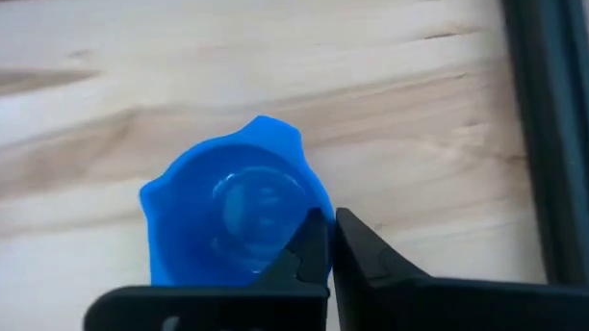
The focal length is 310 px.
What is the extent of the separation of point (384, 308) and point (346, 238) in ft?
0.091

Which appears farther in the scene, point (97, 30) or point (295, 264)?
point (97, 30)

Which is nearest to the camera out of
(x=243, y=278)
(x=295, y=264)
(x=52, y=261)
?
(x=295, y=264)

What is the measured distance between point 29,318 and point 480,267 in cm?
21.5

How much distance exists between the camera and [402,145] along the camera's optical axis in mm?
152

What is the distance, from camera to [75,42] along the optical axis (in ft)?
0.483

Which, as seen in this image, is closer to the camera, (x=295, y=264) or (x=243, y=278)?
(x=295, y=264)

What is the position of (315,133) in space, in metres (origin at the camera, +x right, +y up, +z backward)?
(0.010, 0.015, -0.150)

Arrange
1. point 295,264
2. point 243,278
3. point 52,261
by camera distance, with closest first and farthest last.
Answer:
point 295,264 → point 243,278 → point 52,261

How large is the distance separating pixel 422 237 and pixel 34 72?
20.1cm

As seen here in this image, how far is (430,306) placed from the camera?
1.52 inches

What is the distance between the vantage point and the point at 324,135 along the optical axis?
15.1 cm

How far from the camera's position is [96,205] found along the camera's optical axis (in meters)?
0.144

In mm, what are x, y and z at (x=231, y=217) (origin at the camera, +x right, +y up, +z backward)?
(-26, -22, -128)

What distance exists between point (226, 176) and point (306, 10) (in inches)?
3.59

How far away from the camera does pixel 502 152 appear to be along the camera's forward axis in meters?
0.154

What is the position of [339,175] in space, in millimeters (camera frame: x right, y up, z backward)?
(21, -5, -150)

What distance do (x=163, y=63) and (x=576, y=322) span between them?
0.162 m

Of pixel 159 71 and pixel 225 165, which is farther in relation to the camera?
pixel 159 71

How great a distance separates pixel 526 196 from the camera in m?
0.153

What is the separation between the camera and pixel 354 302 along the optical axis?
68 millimetres

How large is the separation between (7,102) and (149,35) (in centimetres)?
7.4

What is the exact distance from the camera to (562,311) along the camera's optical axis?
1.33 inches
